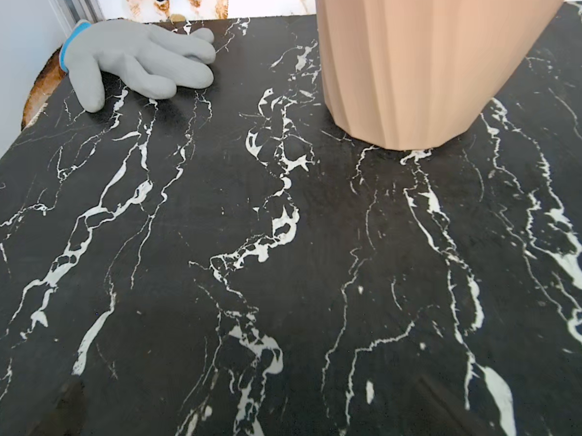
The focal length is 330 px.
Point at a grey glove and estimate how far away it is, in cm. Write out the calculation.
Position in the image: (157, 59)
Edges: (65, 71), (210, 44)
Size in pixels = sqrt((210 - 65)^2 + (71 - 44)^2) = 147 px
Physical size ≈ 14.2 cm
Depth = focal length * physical size / size in pixels = 330 * 14.2 / 147 = 31.9 cm
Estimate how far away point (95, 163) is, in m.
0.25
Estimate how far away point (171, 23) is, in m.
0.39
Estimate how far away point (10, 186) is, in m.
0.25
